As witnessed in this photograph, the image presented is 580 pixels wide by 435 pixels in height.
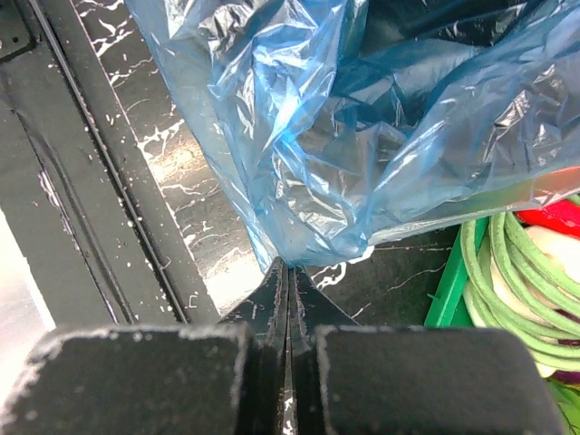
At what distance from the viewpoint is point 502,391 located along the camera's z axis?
31mm

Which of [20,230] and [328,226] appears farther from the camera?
[20,230]

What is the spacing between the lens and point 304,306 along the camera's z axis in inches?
3.64

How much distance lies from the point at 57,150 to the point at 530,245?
46.7cm

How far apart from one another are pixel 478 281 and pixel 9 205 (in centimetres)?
46.7

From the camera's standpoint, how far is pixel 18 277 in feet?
1.234

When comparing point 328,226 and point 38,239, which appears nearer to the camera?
point 328,226

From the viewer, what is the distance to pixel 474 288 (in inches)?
12.27

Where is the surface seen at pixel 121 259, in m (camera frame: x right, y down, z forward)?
(-0.183, 0.041, 0.377)

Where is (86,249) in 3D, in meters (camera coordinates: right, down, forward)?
(-0.222, 0.030, 0.377)

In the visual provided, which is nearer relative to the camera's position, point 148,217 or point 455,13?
point 455,13

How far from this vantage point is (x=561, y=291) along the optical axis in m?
0.284

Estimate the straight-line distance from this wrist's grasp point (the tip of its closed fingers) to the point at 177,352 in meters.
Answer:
0.117

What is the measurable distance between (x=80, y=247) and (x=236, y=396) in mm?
408

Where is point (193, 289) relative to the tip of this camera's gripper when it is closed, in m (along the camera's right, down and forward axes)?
(-0.106, 0.054, 0.232)

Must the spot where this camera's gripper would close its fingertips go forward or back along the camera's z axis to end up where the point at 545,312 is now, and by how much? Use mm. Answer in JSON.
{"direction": "forward", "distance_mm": 133}

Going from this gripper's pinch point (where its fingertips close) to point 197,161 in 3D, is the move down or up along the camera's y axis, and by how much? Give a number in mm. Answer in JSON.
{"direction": "up", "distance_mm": 83}

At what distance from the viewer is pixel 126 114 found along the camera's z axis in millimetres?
383

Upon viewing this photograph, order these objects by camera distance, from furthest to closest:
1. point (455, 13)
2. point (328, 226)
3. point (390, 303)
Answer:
point (390, 303)
point (455, 13)
point (328, 226)

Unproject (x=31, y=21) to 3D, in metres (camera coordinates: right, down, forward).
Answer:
(-0.286, -0.218, 0.383)

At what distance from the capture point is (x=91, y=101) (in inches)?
15.18

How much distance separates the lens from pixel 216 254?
37.8cm

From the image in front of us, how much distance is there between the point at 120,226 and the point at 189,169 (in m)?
0.095

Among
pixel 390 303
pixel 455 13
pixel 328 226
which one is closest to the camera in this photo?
pixel 328 226

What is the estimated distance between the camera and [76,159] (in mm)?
380

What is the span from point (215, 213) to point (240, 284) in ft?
0.262

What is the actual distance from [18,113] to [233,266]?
286 mm
